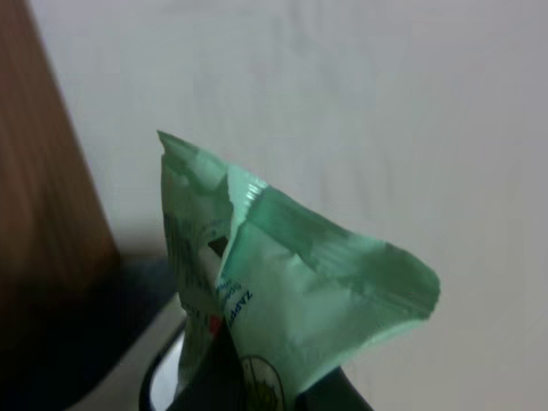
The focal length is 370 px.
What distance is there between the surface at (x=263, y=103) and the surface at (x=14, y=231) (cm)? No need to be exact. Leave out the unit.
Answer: 14
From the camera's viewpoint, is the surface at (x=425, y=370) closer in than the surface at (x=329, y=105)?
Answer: no
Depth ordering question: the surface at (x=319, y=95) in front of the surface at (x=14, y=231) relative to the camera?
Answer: no
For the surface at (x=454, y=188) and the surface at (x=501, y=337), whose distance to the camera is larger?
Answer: surface at (x=501, y=337)
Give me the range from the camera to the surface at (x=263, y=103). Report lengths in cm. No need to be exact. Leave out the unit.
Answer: 21
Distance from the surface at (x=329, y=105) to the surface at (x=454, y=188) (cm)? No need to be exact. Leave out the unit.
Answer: 9
